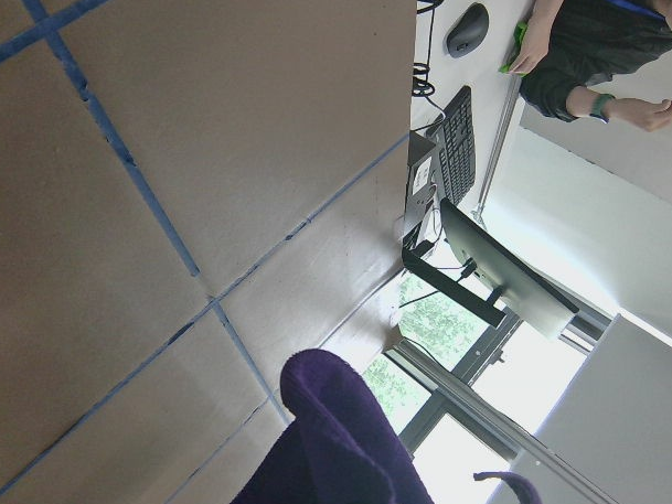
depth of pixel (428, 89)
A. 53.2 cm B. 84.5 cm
B. 84.5 cm
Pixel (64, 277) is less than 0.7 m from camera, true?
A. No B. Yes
B. Yes
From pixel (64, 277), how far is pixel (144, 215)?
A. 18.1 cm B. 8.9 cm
B. 8.9 cm
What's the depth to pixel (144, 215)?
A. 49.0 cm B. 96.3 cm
A. 49.0 cm
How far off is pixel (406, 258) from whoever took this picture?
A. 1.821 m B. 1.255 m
B. 1.255 m
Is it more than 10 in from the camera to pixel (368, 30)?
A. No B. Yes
B. Yes
